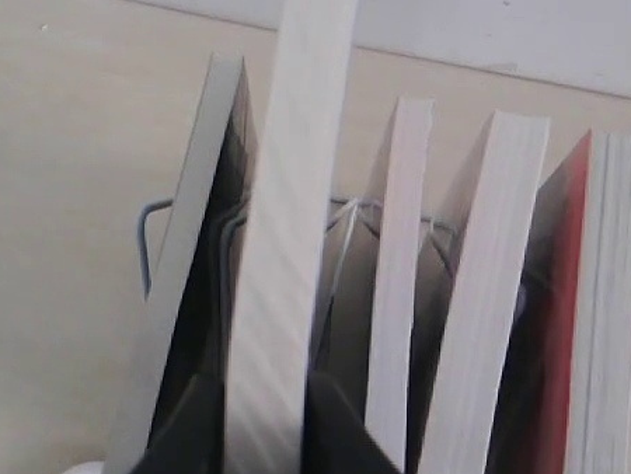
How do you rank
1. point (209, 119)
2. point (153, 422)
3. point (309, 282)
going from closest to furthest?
point (309, 282), point (153, 422), point (209, 119)

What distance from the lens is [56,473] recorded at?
0.39 m

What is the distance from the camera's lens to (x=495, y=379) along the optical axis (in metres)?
0.20

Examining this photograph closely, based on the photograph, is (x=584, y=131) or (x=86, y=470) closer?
(x=86, y=470)

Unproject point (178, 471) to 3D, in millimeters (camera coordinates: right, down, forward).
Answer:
(-17, 28, 83)

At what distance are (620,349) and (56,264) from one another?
339 mm

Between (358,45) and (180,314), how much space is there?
0.32 metres

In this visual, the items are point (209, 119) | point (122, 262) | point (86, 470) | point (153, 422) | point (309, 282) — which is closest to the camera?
point (309, 282)

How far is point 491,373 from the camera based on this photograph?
0.20m

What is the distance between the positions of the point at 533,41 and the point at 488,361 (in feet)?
0.96

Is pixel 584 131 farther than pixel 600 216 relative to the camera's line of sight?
Yes

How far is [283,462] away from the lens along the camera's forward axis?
9.2 centimetres

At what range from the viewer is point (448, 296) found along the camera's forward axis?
0.21m

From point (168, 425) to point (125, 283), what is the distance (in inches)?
13.58

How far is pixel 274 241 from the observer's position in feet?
0.31

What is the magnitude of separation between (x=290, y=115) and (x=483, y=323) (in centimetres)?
12.4

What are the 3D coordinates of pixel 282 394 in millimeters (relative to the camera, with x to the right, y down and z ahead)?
(-4, 21, 93)

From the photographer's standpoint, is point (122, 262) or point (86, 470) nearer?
point (86, 470)

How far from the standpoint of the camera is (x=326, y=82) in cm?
9.8

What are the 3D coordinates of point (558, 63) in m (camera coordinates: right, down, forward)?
(0.151, -0.108, 0.449)

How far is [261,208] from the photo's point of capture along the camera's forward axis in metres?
0.10

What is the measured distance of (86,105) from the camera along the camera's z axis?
1.539 ft

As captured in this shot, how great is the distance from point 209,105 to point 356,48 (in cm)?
27.6
